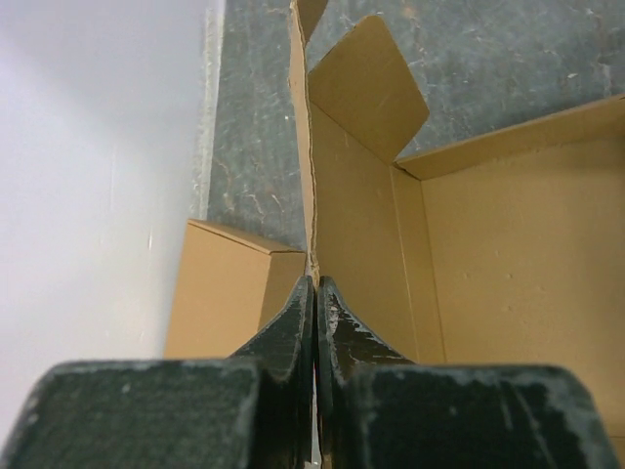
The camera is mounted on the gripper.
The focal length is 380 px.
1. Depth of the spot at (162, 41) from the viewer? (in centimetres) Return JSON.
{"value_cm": 56.7}
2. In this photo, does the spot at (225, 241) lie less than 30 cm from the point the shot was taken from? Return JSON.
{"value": false}
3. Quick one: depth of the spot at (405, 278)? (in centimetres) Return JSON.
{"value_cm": 31.4}
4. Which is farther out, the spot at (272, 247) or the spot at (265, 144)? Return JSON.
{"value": "spot at (265, 144)"}
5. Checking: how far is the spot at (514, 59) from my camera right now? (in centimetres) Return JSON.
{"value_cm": 35.8}
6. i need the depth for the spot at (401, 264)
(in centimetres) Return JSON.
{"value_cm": 31.2}
